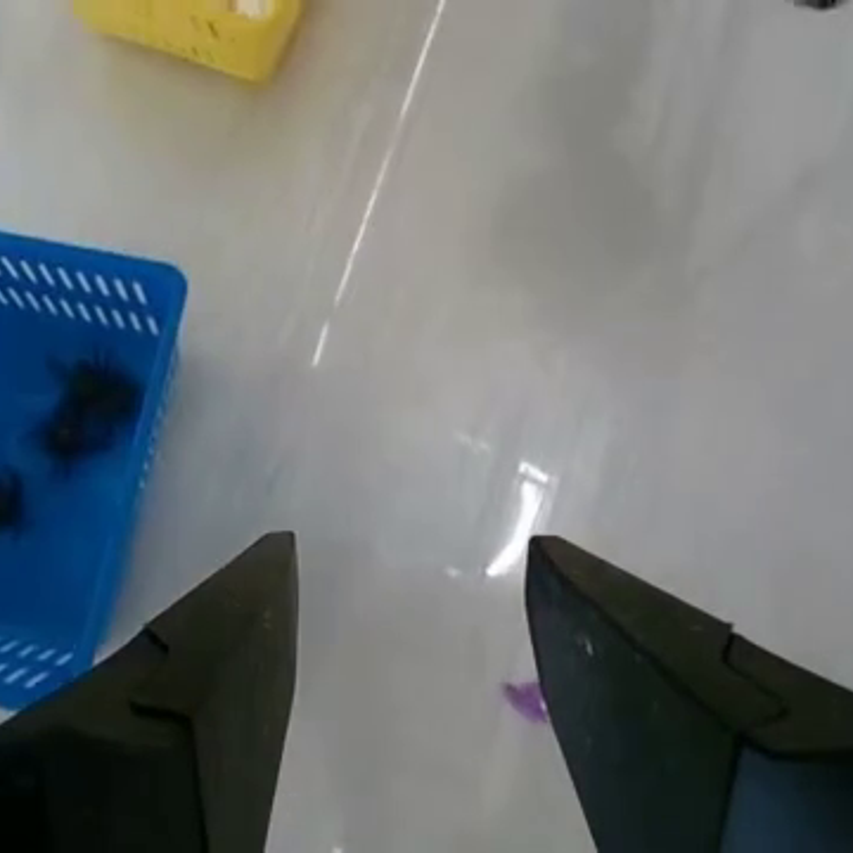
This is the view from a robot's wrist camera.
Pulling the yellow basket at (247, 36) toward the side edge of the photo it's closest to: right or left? left
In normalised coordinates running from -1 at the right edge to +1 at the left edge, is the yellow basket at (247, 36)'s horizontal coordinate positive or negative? positive
